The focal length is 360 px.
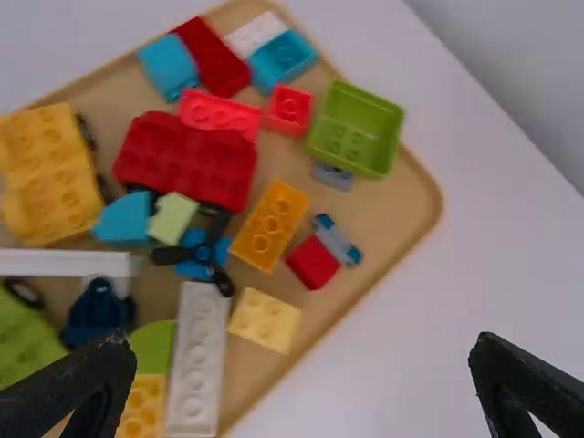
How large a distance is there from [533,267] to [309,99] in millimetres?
254

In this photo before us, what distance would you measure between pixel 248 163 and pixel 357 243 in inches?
4.25

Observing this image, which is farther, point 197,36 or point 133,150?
point 197,36

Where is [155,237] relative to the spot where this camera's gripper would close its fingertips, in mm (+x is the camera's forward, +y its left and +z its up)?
(139, 95, 24)

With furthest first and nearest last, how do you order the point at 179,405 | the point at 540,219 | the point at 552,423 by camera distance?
the point at 540,219 → the point at 179,405 → the point at 552,423

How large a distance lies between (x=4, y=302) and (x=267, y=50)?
0.843ft

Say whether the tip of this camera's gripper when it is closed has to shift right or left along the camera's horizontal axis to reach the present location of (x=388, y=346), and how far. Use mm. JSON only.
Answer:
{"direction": "right", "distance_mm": 69}

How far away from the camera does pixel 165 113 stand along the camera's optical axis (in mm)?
258

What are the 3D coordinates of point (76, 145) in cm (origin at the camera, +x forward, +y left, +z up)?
(24.5, 15.5, 5.3)

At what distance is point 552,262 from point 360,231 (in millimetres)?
193

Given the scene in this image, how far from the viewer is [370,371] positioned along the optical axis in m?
0.273

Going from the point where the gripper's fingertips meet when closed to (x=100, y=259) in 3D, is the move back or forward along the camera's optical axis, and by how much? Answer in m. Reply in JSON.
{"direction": "forward", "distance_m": 0.117}

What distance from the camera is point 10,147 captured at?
0.775ft

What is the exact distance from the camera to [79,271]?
0.690ft

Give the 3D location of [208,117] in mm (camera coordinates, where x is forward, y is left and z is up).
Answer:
(279, 72, 83)

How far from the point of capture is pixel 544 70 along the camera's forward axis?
13.37 inches

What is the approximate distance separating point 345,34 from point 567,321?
0.340 metres

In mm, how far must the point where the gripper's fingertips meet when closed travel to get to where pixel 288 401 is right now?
187

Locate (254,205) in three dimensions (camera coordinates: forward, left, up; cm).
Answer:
(28.3, 3.6, 1.3)

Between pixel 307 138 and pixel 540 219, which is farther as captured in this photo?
pixel 540 219

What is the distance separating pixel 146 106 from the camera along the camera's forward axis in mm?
284

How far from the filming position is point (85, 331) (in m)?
0.209

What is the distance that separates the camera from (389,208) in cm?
30.7

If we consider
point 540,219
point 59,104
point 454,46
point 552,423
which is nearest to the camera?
point 552,423

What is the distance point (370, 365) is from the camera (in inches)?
10.78

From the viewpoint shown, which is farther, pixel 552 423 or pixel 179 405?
pixel 179 405

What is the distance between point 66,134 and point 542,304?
411 millimetres
